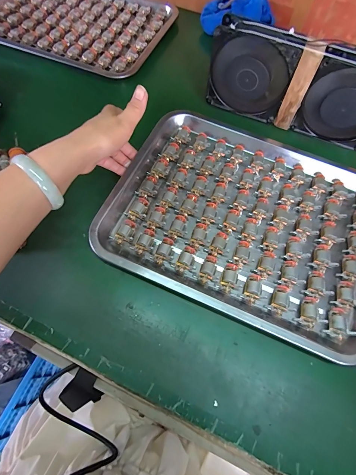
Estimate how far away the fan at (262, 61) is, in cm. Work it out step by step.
Edges: (265, 24), (236, 113)
Physical span ≈ 14.1 cm
Span in pixels = sqrt((265 - 236)^2 + (113 - 24)^2) = 94 px
Focal length ≈ 270 px
Distance from the camera = focal length * physical span / span in pixels = 270 * 14.1 / 94 = 40.5 cm
